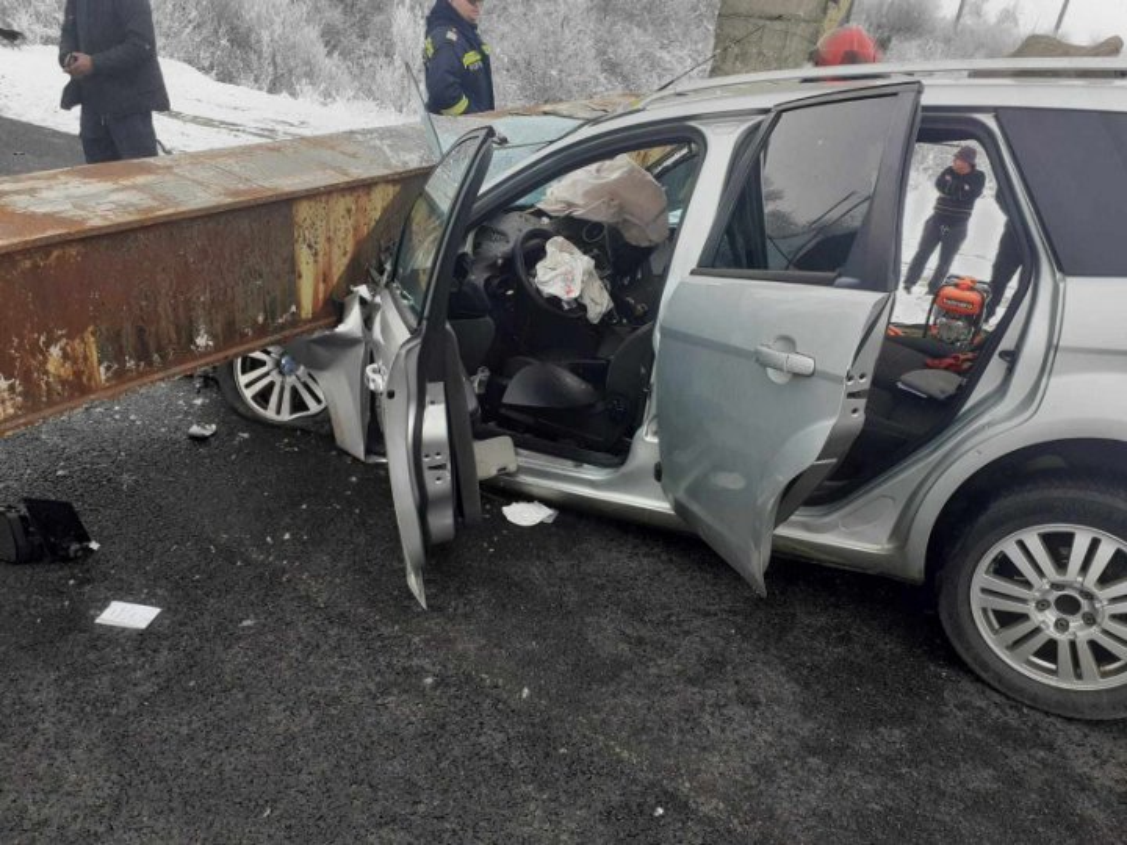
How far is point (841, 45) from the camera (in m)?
4.07
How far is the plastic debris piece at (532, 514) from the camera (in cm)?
334.2
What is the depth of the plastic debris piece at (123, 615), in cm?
268.3
